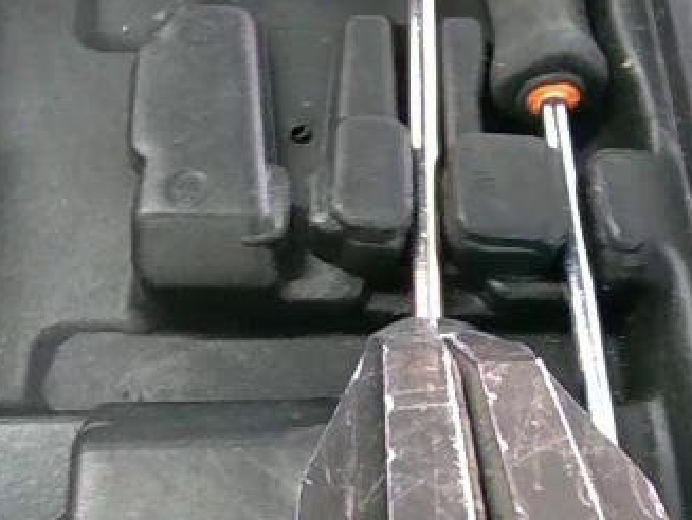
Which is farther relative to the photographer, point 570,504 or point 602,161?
point 602,161

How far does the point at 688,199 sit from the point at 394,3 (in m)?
0.065

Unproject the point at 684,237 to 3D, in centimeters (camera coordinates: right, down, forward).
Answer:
(4.7, -0.3, 11.5)

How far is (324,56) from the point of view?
0.472 ft

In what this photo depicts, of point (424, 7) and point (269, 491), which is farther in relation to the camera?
point (424, 7)

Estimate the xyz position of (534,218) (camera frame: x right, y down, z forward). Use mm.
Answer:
(26, -6, 117)

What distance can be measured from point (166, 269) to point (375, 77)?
0.043 metres

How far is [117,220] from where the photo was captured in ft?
0.434

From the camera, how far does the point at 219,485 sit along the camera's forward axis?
0.319 feet

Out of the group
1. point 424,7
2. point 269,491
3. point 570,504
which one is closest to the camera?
point 570,504

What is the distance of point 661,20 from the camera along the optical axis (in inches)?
5.13

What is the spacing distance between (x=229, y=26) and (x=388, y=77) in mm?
25

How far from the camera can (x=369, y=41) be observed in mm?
132

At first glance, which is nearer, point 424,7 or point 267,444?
point 267,444

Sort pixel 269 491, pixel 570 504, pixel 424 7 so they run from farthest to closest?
1. pixel 424 7
2. pixel 269 491
3. pixel 570 504

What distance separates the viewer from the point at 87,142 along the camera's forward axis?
5.48 inches

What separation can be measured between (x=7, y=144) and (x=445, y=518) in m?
0.105

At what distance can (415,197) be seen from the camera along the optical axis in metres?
0.122

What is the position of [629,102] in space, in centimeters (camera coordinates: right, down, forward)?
(4.4, -2.4, 12.9)

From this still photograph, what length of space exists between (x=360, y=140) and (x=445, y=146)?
0.048 ft

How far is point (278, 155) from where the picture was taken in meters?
0.130

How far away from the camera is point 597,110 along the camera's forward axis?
0.134 m
